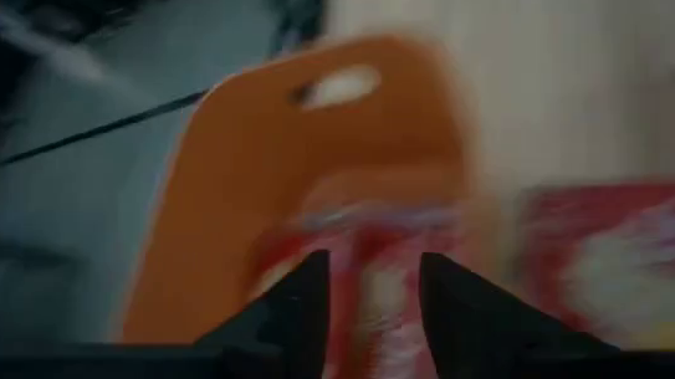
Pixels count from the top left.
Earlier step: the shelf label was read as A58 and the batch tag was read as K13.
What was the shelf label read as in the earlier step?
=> The shelf label was read as A58.
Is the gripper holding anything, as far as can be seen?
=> The two dark fingers are apart and do not appear to be gripping anything, though the blur makes it hard to rule out light contact.
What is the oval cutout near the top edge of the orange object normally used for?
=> It is normally used as a handle for gripping or carrying the object.
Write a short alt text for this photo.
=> A dim, blurry view past two dark gripper fingers of an orange object with an oval cutout and red items with pale areas.
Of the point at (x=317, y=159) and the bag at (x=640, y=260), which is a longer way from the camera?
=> the point at (x=317, y=159)
